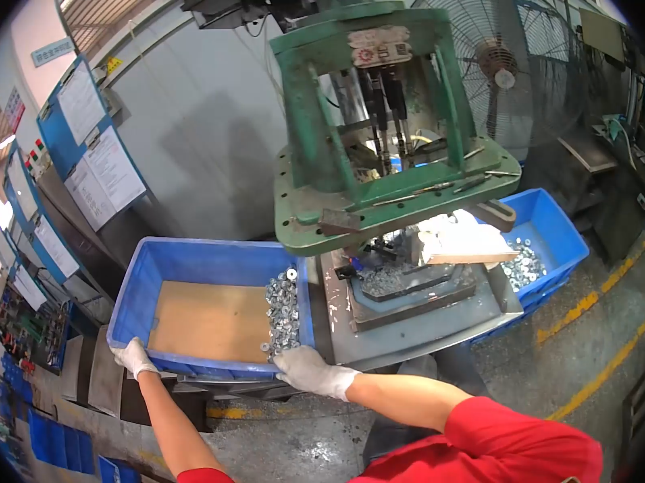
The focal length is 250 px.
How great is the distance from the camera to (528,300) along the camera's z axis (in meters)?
0.649

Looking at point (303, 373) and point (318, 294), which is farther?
point (318, 294)

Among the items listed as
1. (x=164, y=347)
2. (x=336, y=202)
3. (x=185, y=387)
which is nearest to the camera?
(x=336, y=202)

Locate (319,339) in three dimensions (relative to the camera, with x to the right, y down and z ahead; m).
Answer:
(-0.007, 0.225, 0.535)

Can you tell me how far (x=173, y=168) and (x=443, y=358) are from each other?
5.259 feet

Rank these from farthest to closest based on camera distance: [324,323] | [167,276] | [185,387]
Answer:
1. [185,387]
2. [167,276]
3. [324,323]

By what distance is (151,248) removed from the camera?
0.648m

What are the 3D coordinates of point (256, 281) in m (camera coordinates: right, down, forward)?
(-0.228, 0.140, 0.827)

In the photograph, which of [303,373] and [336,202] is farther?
[303,373]

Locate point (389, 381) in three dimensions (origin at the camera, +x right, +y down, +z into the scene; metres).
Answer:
(0.115, 0.238, 0.361)

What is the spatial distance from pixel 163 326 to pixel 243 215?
1.063 m

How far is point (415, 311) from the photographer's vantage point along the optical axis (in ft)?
1.659

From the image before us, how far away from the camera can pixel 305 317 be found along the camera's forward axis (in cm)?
57.2

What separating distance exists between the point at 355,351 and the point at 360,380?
0.459 feet

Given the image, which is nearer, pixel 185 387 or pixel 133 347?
pixel 133 347

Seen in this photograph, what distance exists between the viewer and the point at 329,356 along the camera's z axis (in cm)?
52.7

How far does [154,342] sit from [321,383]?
1.965ft

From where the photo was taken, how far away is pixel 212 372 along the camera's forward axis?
563 millimetres

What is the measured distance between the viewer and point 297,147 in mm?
313

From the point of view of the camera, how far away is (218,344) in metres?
0.751

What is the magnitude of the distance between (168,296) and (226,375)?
0.356m

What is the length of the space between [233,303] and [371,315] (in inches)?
21.27

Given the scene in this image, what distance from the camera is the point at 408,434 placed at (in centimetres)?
42.2
